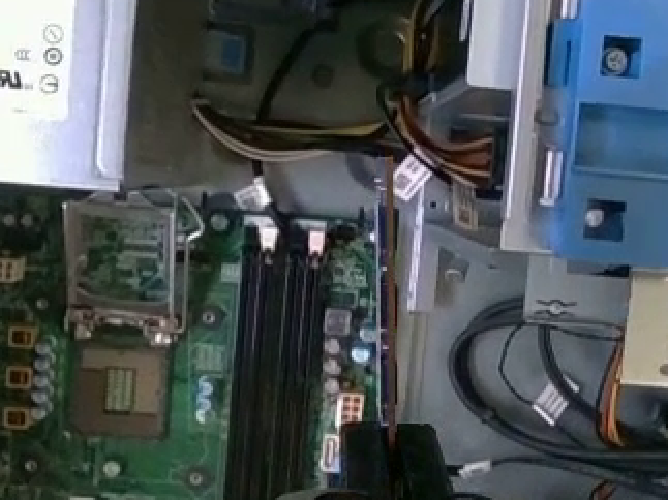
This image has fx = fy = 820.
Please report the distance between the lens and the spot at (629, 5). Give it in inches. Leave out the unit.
8.4
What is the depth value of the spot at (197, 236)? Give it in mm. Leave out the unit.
369
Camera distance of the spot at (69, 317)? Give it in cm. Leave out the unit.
36.3
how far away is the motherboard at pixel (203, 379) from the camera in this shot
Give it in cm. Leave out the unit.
37.2
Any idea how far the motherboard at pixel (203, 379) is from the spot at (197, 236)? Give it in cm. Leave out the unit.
6.5
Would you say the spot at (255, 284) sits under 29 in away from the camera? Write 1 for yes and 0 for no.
1
